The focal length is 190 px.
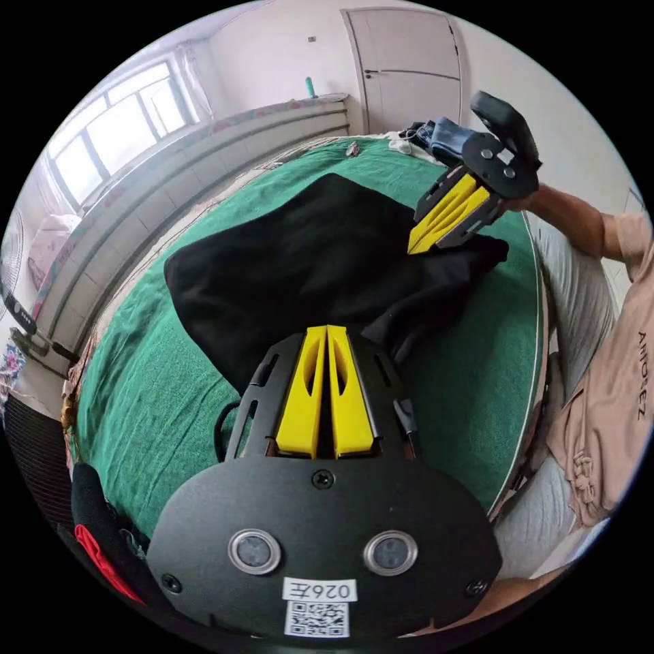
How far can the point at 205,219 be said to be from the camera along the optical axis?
0.408 metres

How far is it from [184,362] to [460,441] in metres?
0.352

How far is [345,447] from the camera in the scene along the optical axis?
0.062 m

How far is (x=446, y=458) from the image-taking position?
139 mm

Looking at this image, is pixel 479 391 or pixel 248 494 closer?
pixel 248 494

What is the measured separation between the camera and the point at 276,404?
7.4 centimetres

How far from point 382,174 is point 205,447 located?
67.1cm

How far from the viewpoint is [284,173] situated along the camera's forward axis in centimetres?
46.8

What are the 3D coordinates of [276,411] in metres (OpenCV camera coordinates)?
(-0.021, 0.031, 0.072)

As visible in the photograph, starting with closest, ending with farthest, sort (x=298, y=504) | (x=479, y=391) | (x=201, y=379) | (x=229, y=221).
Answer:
1. (x=298, y=504)
2. (x=479, y=391)
3. (x=201, y=379)
4. (x=229, y=221)

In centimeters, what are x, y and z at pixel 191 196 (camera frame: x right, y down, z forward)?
(-94.1, -92.5, 89.0)

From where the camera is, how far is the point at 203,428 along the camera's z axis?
0.183m

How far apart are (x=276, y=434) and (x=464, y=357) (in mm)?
207

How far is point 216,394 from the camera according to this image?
200 mm

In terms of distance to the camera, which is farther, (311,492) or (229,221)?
(229,221)

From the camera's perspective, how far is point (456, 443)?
0.144m

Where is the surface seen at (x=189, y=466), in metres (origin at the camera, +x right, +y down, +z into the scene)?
(-0.173, 0.163, 0.161)

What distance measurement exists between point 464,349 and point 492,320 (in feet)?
0.221

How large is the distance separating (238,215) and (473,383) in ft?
1.825

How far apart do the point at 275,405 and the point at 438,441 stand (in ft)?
0.537

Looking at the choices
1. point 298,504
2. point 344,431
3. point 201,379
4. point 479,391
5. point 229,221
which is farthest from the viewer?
point 229,221

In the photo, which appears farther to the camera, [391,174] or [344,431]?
[391,174]

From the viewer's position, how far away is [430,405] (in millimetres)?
166
